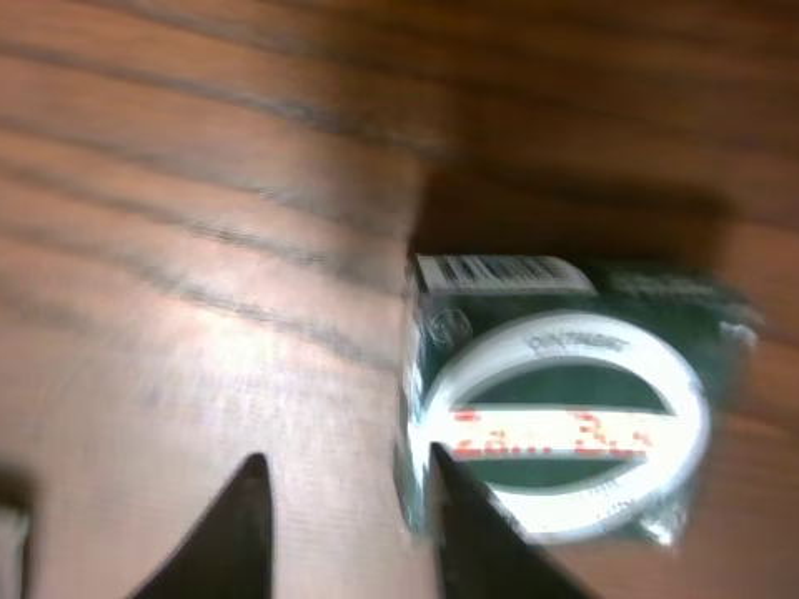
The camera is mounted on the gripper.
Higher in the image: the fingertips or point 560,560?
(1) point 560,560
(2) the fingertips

(2)

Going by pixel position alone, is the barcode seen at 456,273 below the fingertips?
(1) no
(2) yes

(1)

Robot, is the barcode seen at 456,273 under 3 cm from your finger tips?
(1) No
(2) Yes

(1)

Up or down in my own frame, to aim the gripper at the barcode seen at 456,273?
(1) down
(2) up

(2)

